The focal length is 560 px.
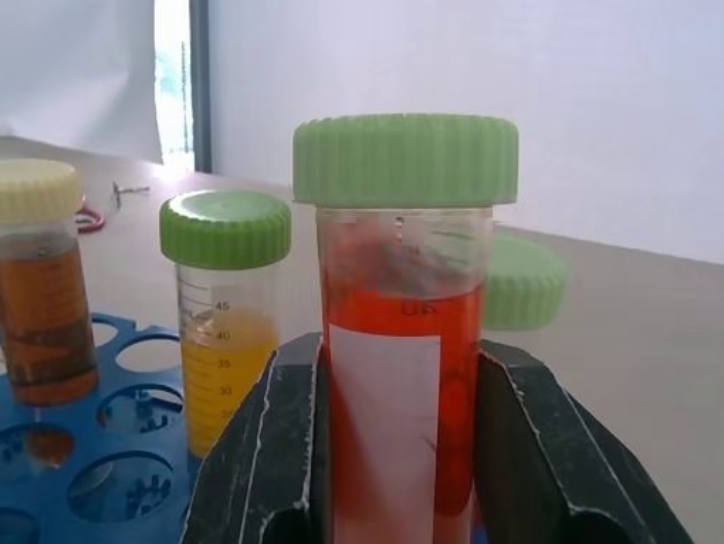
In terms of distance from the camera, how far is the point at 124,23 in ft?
2.956

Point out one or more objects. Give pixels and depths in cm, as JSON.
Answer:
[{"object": "green cap", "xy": [226, 235], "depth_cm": 14.1}, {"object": "red tube", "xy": [402, 418], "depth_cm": 7.9}, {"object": "cream cap", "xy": [16, 193], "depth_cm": 15.6}]

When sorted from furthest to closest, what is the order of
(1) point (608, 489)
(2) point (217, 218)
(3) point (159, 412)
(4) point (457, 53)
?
1. (4) point (457, 53)
2. (3) point (159, 412)
3. (2) point (217, 218)
4. (1) point (608, 489)

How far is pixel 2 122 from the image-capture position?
2.779ft

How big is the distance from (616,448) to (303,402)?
0.124 ft

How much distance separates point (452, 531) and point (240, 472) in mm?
42

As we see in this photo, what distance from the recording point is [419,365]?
77 mm

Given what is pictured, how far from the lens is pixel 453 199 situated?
2.84 inches

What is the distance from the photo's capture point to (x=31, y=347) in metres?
0.169

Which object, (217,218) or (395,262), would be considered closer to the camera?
(395,262)

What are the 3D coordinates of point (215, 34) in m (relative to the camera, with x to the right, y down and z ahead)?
(-0.236, -0.380, 0.901)

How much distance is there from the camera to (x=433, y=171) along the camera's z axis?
7.1cm

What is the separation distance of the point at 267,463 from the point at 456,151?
4.4 cm

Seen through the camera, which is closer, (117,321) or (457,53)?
(117,321)

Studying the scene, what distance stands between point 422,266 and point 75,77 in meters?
0.998

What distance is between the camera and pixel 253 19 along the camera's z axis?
0.866 m

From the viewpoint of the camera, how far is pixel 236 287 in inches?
5.80

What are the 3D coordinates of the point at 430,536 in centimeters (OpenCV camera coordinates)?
(1.0, 4.0, 8.3)
